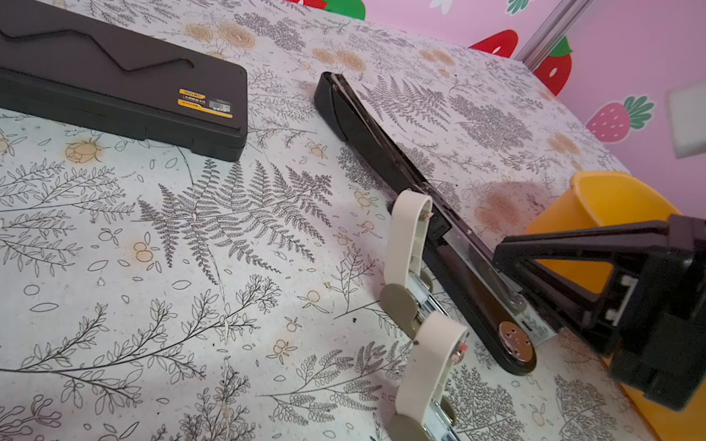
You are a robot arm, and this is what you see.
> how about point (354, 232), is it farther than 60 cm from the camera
No.
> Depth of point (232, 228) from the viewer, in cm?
22.7 cm, roughly.
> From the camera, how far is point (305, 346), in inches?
I'd say 8.0 in.
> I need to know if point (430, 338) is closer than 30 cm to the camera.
Yes.
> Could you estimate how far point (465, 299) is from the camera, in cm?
Its depth is about 28.6 cm.
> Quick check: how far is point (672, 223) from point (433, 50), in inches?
My estimate is 18.1 in.
